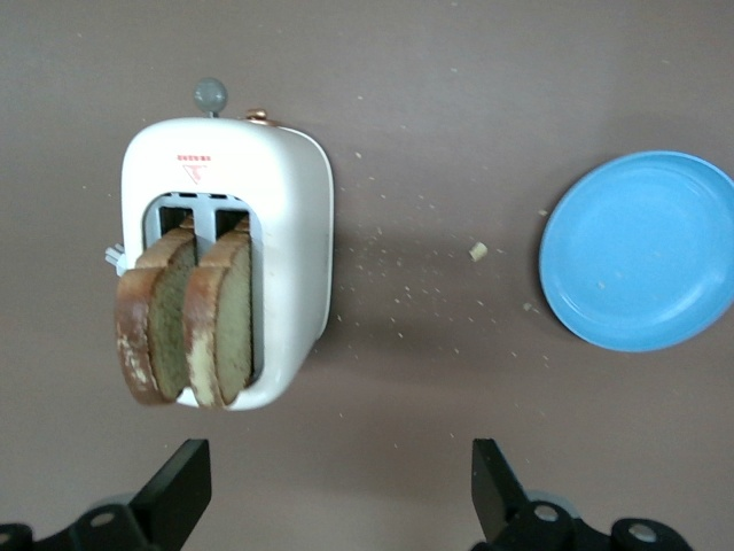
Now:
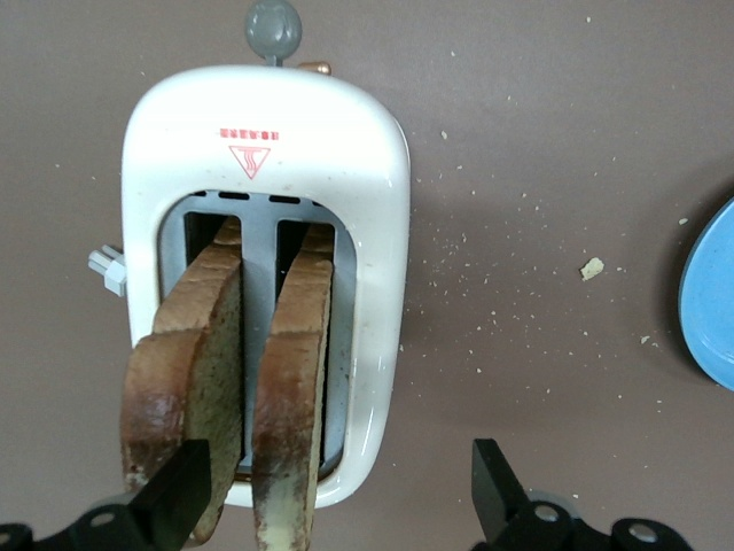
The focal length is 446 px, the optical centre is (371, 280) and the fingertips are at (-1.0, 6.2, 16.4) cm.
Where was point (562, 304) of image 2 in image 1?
[459, 280]
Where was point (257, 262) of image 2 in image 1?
[204, 236]
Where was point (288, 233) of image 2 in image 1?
[223, 218]
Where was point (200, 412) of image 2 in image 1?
[160, 314]
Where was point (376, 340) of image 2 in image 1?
[279, 284]
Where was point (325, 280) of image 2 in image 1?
[239, 243]
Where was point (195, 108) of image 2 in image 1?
[162, 144]
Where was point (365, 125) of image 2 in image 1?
[262, 150]
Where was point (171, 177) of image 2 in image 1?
[149, 185]
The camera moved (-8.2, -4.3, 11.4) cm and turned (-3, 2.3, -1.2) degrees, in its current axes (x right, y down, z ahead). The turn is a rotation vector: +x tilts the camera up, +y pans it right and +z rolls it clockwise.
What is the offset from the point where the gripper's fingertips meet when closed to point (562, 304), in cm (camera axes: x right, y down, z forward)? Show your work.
Match in image 1: (459, 280)
Lens distortion: small
Without the rotation = (459, 280) rotated by (3, -2.3, 1.2) degrees = (441, 258)
Parallax in x = 441 - 562 = -121 px
Pixels from centre = 441 - 371 = 70 px
Depth = (focal length * move right - pixels from centre * move ahead) / parallax = (446 * (-8.2) - 70 * 11.4) / (-121) = (-3657.2 - 798) / (-121) = -4455.2 / (-121) = 36.8 cm
Right of the camera = (x - centre x) * depth / focal length = (562 - 371) * 36.8 / 446 = 15.8 cm
Down from the camera = (y - centre y) * depth / focal length = (304 - 280) * 36.8 / 446 = 2.0 cm
From the fingertips = (right, down, depth) - fingertips = (15.8, 2.0, 36.8) - (-1.0, 6.2, 16.4) = (16.8, -4.2, 20.4) cm
Between the fingers? no
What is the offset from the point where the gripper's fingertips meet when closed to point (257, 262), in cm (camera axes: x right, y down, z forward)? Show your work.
Match in image 1: (204, 236)
Lens distortion: small
Without the rotation = (204, 236) rotated by (3, -2.3, 1.2) degrees = (183, 208)
Parallax in x = 183 - 257 = -74 px
Pixels from centre = 183 - 371 = -188 px
Depth = (focal length * move right - pixels from centre * move ahead) / parallax = (446 * (-8.2) - (-188) * 11.4) / (-74) = (-3657.2 - (-2143.2)) / (-74) = -1514 / (-74) = 20.5 cm
Right of the camera = (x - centre x) * depth / focal length = (257 - 371) * 20.5 / 446 = -5.2 cm
Down from the camera = (y - centre y) * depth / focal length = (262 - 280) * 20.5 / 446 = -0.8 cm
From the fingertips = (right, down, depth) - fingertips = (-5.2, -0.8, 20.5) - (-1.0, 6.2, 16.4) = (-4.2, -7.0, 4.1) cm
Between the fingers? no
